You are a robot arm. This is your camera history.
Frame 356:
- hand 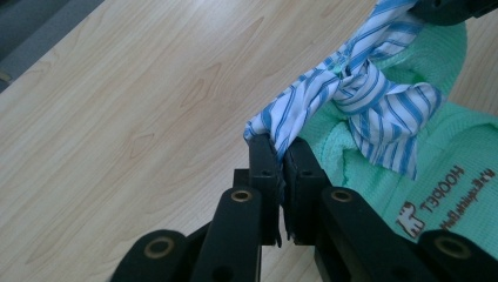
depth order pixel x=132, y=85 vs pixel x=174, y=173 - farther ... pixel x=132, y=85
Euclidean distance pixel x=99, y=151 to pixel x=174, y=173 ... 3.3 inches
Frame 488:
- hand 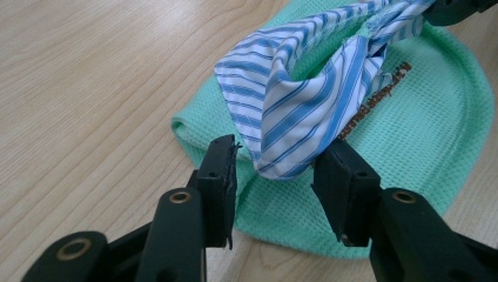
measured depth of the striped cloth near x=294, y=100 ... 3.4 inches
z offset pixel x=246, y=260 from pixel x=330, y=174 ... 1.7 inches
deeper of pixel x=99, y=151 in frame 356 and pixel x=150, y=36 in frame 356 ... pixel x=150, y=36 in frame 356
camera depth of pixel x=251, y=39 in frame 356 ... 10.6 inches
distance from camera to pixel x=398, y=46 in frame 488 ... 6.9 inches
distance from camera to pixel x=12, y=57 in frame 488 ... 7.5 inches
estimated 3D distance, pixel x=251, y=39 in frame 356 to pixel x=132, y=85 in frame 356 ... 5.3 inches
